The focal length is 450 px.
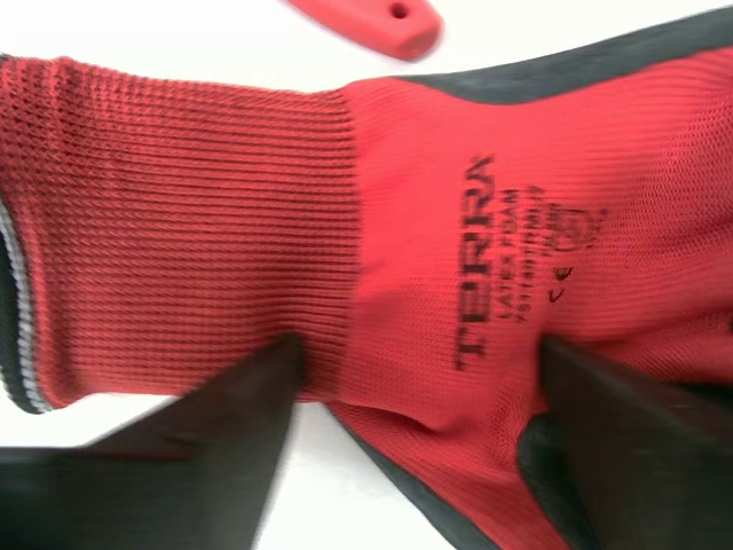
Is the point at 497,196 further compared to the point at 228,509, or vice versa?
the point at 497,196

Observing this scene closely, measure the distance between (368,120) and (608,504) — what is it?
0.094 meters

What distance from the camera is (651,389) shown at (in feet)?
0.245

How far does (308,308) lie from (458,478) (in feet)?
0.172

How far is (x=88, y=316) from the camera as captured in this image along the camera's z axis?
96mm

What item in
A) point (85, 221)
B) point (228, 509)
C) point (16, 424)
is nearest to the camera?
point (228, 509)

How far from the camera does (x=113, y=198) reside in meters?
0.094

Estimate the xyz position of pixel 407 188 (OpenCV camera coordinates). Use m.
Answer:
(0.007, -0.020, 0.104)

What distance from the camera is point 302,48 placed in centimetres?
14.2

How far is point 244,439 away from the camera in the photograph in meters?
0.073

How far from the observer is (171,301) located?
0.098 metres

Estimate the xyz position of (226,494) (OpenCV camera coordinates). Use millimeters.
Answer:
(-23, 33, 67)

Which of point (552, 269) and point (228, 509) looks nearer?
point (228, 509)

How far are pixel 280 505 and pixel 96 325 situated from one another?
0.207 feet

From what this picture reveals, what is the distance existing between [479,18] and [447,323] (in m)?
0.107

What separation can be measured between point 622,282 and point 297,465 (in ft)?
0.303

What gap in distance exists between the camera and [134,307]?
0.317 feet

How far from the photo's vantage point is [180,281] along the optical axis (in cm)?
9.7

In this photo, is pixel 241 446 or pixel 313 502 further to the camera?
pixel 313 502

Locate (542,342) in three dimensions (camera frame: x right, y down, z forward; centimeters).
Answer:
(3.8, 1.5, 10.3)

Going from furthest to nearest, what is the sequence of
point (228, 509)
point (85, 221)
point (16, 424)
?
point (16, 424)
point (85, 221)
point (228, 509)

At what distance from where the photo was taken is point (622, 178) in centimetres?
9.8

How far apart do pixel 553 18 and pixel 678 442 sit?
0.135 metres
